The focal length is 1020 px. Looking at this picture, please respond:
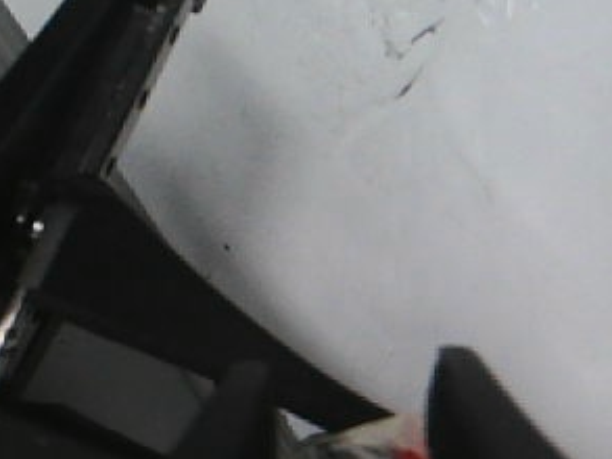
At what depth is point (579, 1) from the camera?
0.771 ft

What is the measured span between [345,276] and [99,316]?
0.120 metres

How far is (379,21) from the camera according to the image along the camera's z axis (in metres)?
0.270

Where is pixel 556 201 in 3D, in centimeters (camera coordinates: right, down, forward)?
(5.9, -0.7, 23.9)

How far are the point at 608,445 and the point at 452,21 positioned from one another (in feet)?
0.356

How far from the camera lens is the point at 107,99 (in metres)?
0.178

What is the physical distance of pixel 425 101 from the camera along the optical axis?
0.855 feet

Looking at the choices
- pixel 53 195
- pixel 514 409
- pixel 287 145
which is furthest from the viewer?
pixel 287 145

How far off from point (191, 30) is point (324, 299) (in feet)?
0.313

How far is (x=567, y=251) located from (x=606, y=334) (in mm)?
21

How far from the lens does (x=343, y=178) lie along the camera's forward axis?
27.7cm

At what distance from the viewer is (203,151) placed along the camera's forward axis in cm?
30.9

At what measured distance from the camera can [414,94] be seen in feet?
0.863

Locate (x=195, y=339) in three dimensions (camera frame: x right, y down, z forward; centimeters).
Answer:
(-1.8, 1.7, 16.7)

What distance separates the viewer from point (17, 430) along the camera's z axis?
161 millimetres

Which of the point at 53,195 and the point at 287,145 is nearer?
the point at 53,195

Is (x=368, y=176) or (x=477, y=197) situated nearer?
(x=477, y=197)

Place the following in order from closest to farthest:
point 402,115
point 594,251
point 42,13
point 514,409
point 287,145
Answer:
point 514,409 < point 594,251 < point 402,115 < point 287,145 < point 42,13

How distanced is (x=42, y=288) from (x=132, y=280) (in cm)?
1.4

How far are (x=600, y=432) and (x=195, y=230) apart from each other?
0.135 meters

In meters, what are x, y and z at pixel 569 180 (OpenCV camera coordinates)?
(0.062, -0.011, 0.237)

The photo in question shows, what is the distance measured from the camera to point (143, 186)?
1.066ft

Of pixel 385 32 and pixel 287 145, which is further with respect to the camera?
pixel 287 145
